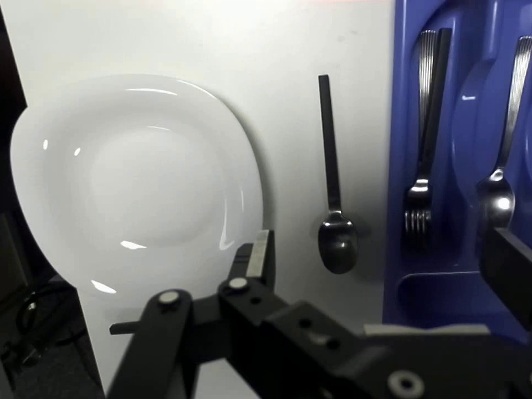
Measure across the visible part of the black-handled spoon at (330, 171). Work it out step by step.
Physical span ≈ 18.9 cm
Opposite edges: (322, 74), (339, 274)
Apparent span = √((339 - 322)² + (274 - 74)²) = 201 px
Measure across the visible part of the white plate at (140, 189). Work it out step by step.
Physical span ≈ 21.1 cm
Opposite edges: (21, 205), (258, 172)
Apparent span = √((258 - 21)² + (205 - 172)²) = 239 px
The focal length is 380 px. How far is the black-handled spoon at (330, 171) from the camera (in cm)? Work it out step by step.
Distance = focal length × physical span / apparent span = 380 × 18.9 / 201 = 35.7 cm
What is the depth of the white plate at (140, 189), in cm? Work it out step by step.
Distance = focal length × physical span / apparent span = 380 × 21.1 / 239 = 33.5 cm
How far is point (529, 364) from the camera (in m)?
0.075
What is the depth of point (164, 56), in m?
0.331
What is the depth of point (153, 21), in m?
0.322
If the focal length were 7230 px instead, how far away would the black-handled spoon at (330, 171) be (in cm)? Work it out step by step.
Distance = focal length × physical span / apparent span = 7230 × 18.9 / 201 = 679.8 cm
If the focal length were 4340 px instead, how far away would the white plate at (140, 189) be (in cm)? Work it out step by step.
Distance = focal length × physical span / apparent span = 4340 × 21.1 / 239 = 383.2 cm
